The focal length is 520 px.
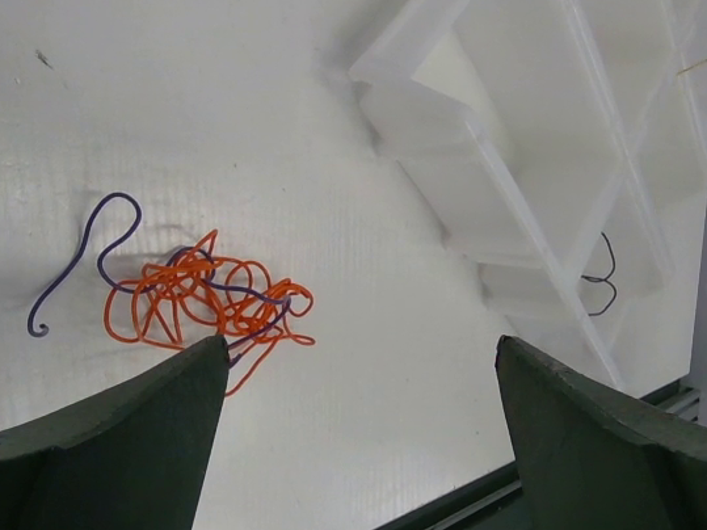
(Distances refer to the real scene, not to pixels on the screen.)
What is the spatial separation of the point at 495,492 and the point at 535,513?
365 millimetres

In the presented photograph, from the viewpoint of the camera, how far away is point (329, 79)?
0.956ft

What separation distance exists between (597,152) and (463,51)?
117 millimetres

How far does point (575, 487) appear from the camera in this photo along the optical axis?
9.2 centimetres

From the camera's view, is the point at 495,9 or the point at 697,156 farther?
the point at 697,156

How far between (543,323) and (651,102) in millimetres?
184

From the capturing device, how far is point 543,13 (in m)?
0.306

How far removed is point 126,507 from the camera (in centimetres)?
8.7

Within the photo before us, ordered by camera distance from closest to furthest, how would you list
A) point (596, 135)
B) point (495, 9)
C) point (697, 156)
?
1. point (495, 9)
2. point (596, 135)
3. point (697, 156)

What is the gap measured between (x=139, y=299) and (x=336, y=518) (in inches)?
7.54

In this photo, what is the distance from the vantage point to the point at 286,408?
0.955 ft

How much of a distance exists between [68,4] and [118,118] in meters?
0.045

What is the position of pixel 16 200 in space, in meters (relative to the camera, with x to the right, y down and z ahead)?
(-0.131, -0.025, 0.203)

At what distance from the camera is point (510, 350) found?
5.34 inches

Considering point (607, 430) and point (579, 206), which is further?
point (579, 206)

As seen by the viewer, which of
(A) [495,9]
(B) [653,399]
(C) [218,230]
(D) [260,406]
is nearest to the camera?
(C) [218,230]

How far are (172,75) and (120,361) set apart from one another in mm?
131

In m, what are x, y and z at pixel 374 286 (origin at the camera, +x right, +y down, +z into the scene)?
(0.013, 0.014, 0.326)

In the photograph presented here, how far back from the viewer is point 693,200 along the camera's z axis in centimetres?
67.8

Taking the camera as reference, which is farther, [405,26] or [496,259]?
[496,259]

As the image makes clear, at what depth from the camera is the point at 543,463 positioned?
0.357ft

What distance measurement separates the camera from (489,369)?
1.358 feet

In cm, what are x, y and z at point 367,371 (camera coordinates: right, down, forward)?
(0.9, 6.9, 32.8)
